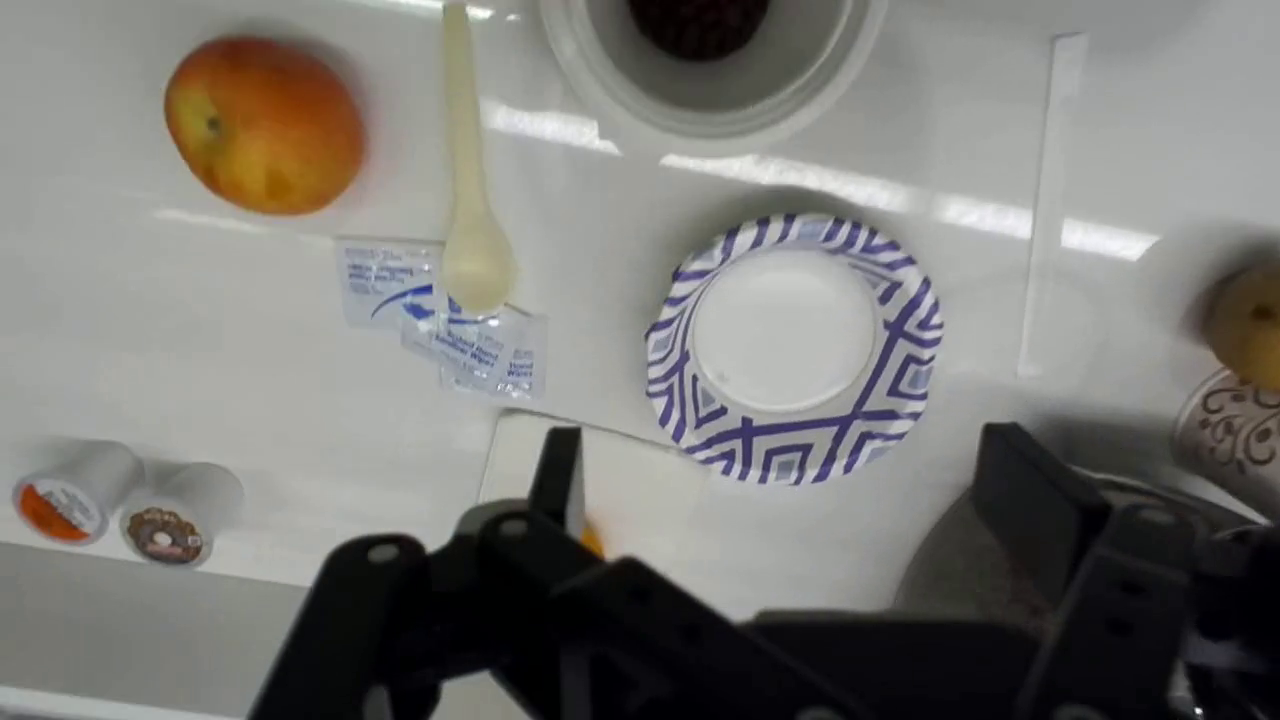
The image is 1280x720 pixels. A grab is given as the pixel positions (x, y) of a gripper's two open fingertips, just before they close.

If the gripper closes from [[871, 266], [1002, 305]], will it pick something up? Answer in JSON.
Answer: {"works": false, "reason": "finger_hits_object"}

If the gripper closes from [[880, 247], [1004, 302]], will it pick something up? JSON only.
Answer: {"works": false, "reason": "finger_hits_object"}

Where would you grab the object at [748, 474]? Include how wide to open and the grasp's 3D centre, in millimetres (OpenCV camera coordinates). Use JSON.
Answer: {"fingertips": [[607, 357], [733, 354]], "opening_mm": 67, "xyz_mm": [14, -4, 391]}

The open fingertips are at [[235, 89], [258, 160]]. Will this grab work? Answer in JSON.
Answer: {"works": false, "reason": "too_narrow"}

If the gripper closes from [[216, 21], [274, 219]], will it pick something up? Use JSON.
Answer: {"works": true}

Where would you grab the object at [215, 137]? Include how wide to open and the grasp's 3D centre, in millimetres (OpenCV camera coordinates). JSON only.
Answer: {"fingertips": [[225, 22], [321, 220]], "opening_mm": 90, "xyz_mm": [-167, -108, 334]}

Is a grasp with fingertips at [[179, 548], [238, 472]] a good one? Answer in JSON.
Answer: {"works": true}

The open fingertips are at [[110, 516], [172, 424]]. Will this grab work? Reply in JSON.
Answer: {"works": false, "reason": "slips"}

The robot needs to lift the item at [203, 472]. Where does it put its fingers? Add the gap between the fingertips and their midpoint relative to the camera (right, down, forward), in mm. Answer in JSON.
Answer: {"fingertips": [[195, 456], [226, 549]], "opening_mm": 67, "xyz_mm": [-253, 83, 429]}

